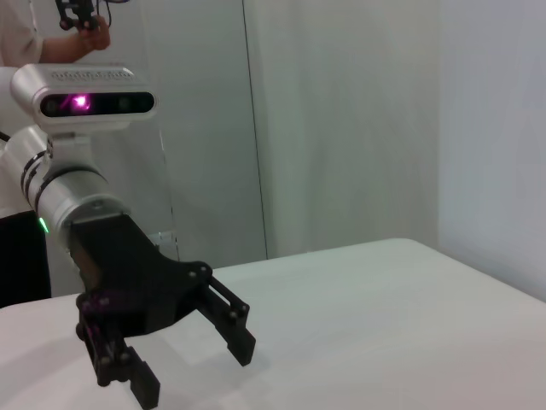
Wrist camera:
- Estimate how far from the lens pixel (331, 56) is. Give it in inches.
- About 49.4 inches
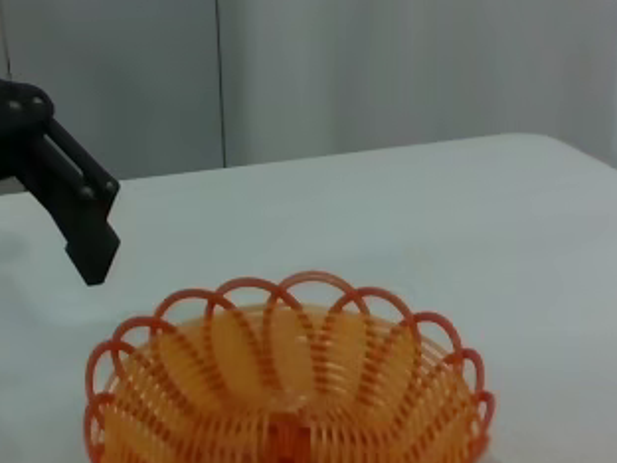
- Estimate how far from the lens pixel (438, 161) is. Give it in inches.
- About 33.6 inches
